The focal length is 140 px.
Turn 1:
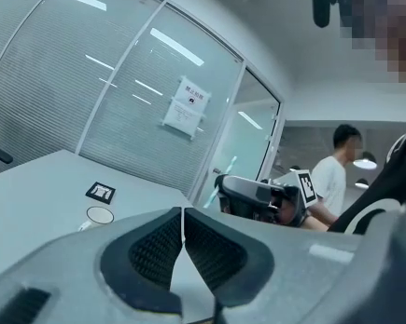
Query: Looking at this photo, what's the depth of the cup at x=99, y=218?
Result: The camera sees the cup at x=99, y=218 at a depth of 0.315 meters.
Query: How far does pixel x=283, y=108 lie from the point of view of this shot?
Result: Pixel x=283, y=108 appears at a camera distance of 1.943 meters.
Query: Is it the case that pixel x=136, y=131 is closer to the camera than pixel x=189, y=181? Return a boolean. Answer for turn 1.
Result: True
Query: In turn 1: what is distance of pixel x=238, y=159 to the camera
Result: From where the picture was taken, pixel x=238, y=159 is about 1.768 meters away.
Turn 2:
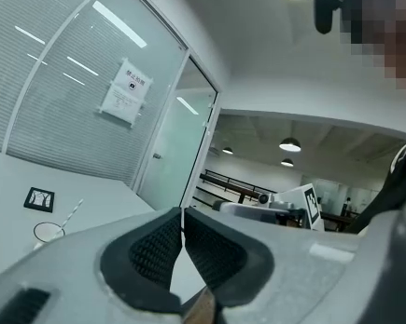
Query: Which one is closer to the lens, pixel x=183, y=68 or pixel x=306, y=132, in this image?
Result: Between pixel x=183, y=68 and pixel x=306, y=132, the lens is nearest to pixel x=183, y=68.
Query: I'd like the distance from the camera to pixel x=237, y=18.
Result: The z-distance from the camera to pixel x=237, y=18 is 1.602 meters.
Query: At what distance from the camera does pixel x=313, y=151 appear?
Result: Along the camera's viewing axis, pixel x=313, y=151 is 4.438 meters out.
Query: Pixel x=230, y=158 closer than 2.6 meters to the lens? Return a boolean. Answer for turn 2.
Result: False
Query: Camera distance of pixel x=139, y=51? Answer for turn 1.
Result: From the look of it, pixel x=139, y=51 is 0.862 meters from the camera.
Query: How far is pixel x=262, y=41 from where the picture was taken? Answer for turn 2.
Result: Seen from the camera, pixel x=262, y=41 lies at a depth of 1.882 meters.
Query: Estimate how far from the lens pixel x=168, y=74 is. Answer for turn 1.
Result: The z-distance from the camera to pixel x=168, y=74 is 1.037 meters.
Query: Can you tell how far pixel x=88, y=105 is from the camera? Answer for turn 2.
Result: Along the camera's viewing axis, pixel x=88, y=105 is 0.749 meters out.
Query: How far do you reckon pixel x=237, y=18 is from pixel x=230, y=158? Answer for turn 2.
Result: In the real scene, pixel x=237, y=18 and pixel x=230, y=158 are separated by 4.685 meters, point to point.
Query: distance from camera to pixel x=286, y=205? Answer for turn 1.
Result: From where the picture was taken, pixel x=286, y=205 is about 0.221 meters away.
